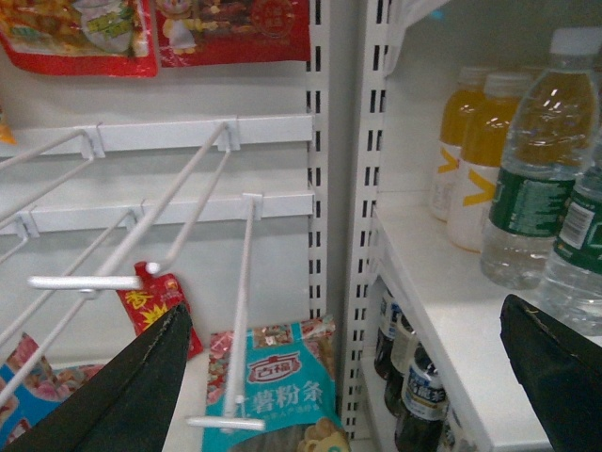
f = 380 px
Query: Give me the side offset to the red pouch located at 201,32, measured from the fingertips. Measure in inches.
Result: 4.3 inches left
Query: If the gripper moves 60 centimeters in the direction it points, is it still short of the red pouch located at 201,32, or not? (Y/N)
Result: N
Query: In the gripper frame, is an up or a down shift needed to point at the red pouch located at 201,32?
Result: up
